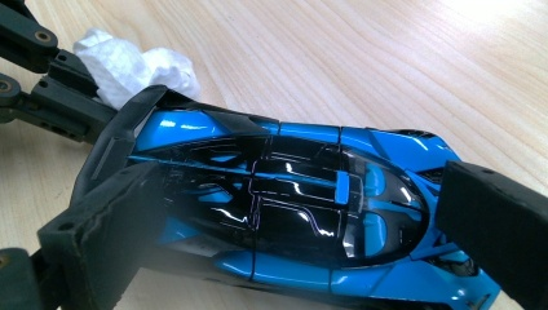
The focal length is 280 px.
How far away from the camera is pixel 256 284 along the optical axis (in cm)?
9.1

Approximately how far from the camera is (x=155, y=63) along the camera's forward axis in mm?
127

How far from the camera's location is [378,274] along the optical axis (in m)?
0.09

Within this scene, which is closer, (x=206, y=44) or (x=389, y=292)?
(x=389, y=292)

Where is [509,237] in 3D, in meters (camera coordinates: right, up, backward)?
(0.055, -0.019, -0.064)

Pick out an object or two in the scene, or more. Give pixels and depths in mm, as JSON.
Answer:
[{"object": "wipe", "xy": [132, 63], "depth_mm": 119}]

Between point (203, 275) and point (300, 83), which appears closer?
point (203, 275)

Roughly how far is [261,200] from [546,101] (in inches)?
6.44

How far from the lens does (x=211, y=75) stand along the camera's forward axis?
0.17m

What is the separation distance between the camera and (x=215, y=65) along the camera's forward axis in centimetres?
16.9

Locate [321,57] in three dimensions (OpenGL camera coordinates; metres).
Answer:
(0.029, 0.058, -0.169)

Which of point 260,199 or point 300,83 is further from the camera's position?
point 300,83

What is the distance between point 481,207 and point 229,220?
0.231 ft

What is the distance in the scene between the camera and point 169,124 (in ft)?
0.37

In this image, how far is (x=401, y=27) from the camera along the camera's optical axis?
18.0 centimetres

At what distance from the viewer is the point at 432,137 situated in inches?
4.28

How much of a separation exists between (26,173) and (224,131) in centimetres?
10.6
